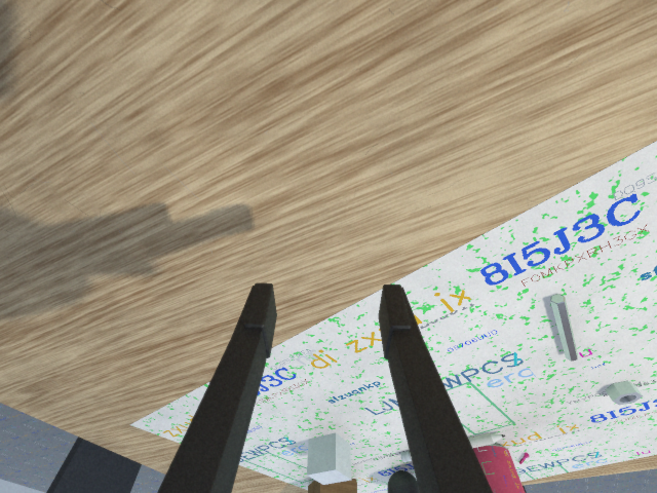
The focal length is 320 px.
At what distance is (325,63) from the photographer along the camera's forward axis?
0.129m

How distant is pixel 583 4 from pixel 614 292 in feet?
0.569

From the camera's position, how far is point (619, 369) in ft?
0.859

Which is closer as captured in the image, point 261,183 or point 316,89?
point 316,89

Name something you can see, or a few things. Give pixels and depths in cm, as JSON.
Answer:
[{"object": "cube", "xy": [329, 459], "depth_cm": 32.7}, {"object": "nut", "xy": [623, 392], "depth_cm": 26.7}, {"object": "ball", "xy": [402, 483], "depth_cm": 38.7}]

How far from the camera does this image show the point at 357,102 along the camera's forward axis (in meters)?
0.138

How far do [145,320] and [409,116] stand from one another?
0.218m

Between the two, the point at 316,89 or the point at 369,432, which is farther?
the point at 369,432

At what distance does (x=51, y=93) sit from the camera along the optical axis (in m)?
0.137

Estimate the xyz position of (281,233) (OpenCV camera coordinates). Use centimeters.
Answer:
(-2.6, -0.7, 18.1)

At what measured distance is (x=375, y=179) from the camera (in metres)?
0.160

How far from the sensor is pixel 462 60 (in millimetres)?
127

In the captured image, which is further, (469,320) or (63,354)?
(63,354)

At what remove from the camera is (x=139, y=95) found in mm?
137

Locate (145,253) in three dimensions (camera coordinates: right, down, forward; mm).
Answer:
(-109, 4, 191)

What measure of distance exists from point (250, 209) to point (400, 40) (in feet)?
0.336

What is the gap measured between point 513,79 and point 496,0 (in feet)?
0.098

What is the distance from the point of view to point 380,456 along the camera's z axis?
1.256ft
